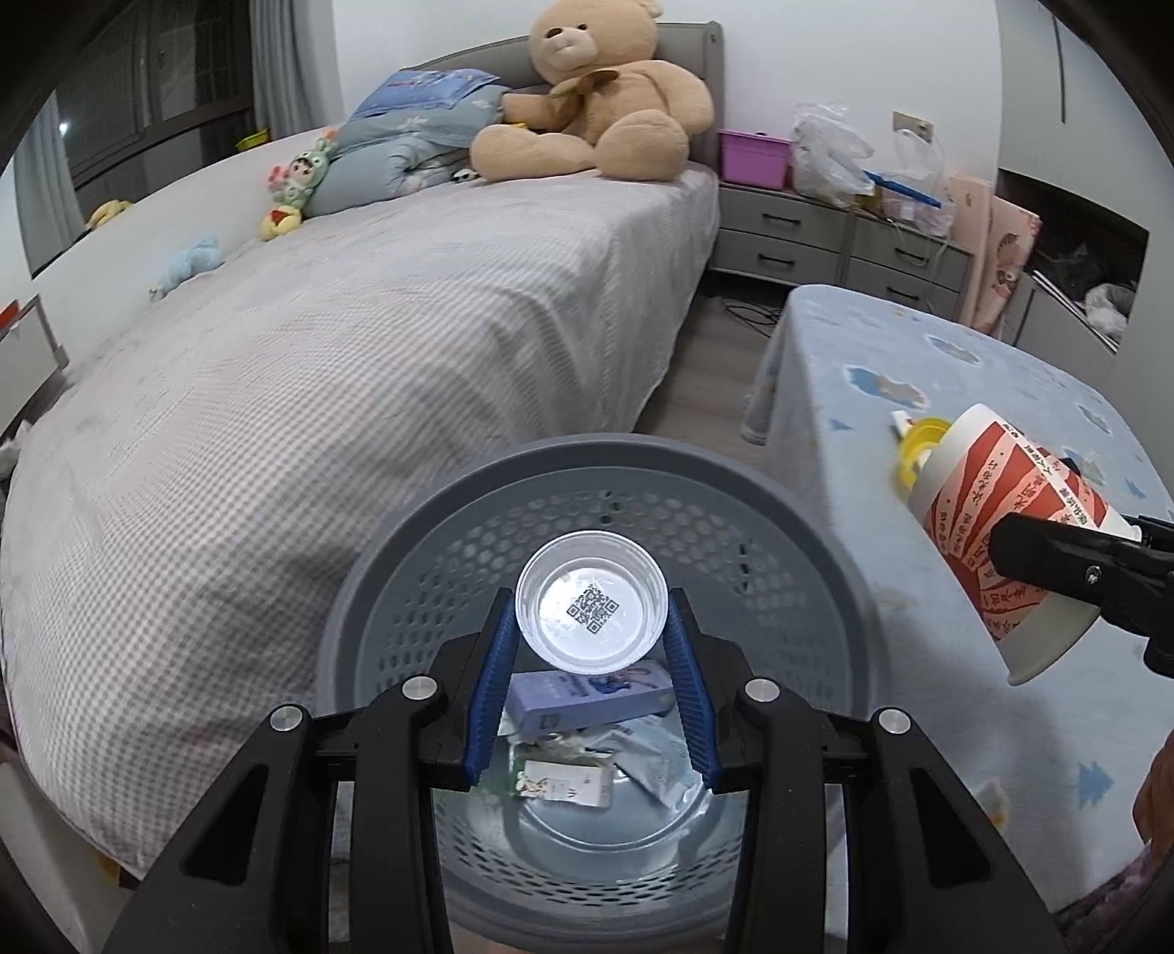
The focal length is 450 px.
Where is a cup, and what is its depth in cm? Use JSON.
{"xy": [593, 594], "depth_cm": 12.7}
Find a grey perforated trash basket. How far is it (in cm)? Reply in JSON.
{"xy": [536, 875], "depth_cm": 17.0}
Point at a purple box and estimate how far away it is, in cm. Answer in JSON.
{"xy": [752, 160], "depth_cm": 107.1}
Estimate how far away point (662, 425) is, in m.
0.983
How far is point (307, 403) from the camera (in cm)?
23.9
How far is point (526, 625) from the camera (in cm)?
12.2
